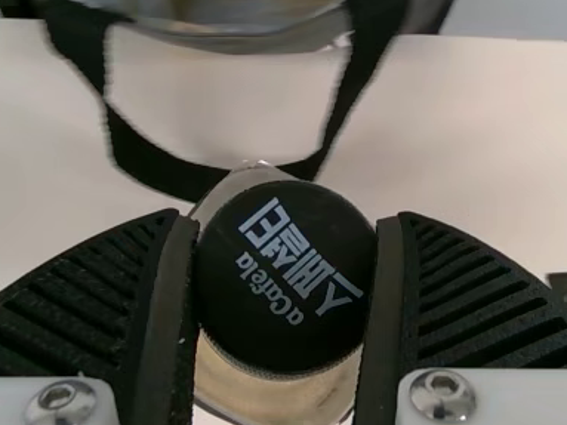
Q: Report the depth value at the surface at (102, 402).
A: Approximately 0.071 meters.
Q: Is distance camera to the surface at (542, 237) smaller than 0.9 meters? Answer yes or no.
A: Yes.
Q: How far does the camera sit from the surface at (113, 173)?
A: 0.366 meters.
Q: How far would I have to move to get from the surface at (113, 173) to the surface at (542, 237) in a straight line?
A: I get 0.283 meters.
